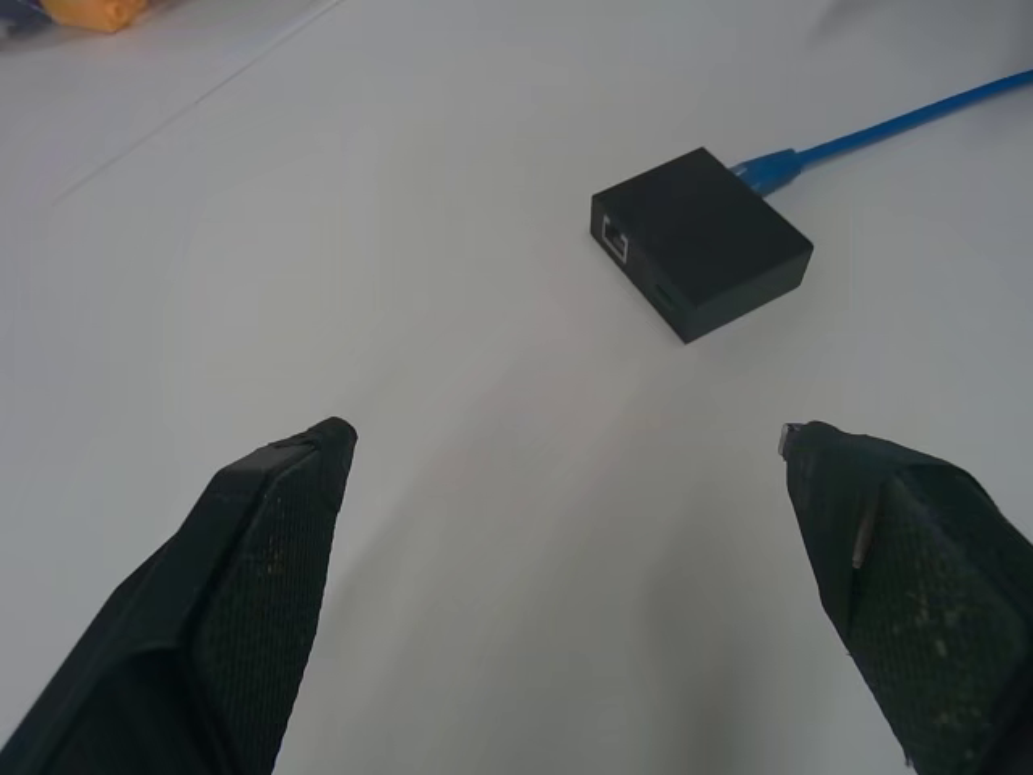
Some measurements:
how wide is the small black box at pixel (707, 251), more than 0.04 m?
yes
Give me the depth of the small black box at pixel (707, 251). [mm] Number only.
188
